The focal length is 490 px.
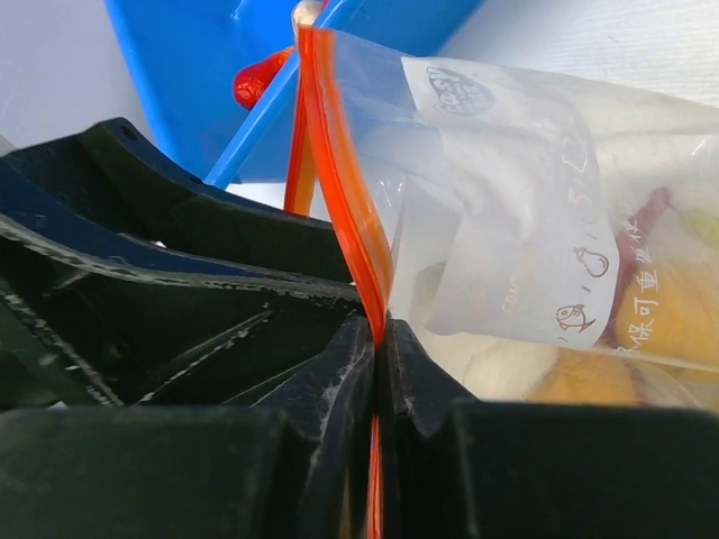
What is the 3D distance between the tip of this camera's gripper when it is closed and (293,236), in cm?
5.9

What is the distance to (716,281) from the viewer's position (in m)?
0.240

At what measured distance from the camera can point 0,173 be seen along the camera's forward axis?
129 millimetres

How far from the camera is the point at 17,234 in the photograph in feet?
0.397

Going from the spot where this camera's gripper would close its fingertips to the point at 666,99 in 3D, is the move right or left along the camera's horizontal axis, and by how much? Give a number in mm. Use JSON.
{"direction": "right", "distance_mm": 175}

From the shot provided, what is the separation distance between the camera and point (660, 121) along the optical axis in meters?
0.271

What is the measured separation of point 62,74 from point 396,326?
64.7 cm

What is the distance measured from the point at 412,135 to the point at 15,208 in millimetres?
129

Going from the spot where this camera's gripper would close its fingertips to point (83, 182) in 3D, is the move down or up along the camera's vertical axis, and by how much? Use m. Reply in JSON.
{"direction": "up", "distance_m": 0.048}

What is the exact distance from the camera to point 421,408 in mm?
79

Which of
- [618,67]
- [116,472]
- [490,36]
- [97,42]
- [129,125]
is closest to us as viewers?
[116,472]

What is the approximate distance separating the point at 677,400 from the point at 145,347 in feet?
0.814

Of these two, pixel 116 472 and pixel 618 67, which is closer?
pixel 116 472

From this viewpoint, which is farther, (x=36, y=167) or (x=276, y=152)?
(x=276, y=152)

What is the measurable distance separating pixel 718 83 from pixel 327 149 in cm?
25.2

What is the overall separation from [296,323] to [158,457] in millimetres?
119

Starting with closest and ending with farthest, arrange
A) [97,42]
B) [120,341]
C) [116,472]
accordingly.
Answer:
[116,472] < [120,341] < [97,42]

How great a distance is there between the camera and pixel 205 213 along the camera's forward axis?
0.614ft

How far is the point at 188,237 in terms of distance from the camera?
190 millimetres

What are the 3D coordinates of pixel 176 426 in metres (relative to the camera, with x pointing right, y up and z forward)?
(-0.013, -0.011, 0.035)

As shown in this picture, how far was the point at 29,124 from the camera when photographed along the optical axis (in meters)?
0.588

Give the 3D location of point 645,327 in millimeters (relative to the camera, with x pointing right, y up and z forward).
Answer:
(141, -29, 230)

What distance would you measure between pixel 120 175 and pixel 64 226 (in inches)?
2.36

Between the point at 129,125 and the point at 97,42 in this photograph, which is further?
the point at 97,42

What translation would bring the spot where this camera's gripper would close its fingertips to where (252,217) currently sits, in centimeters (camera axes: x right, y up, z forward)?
(-4.6, 3.8, 3.8)

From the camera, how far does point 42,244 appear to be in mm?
123

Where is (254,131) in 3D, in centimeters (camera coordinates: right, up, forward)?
(-6.9, 9.1, 32.3)
